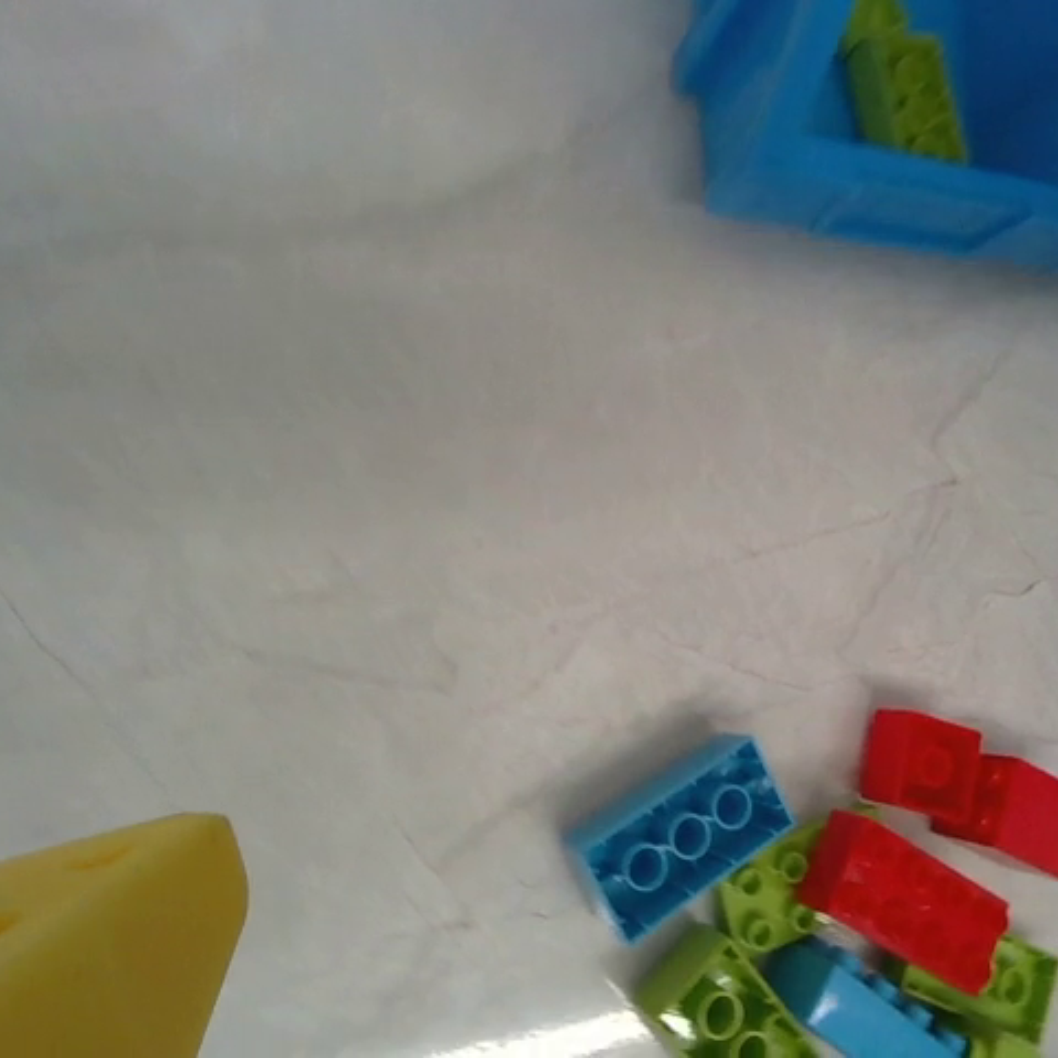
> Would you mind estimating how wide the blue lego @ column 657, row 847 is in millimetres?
roughly 35 millimeters
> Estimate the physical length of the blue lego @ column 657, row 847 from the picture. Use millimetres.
roughly 62 millimeters
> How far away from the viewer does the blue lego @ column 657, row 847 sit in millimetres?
roughly 249 millimeters
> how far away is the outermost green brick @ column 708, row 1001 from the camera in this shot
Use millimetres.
roughly 248 millimeters
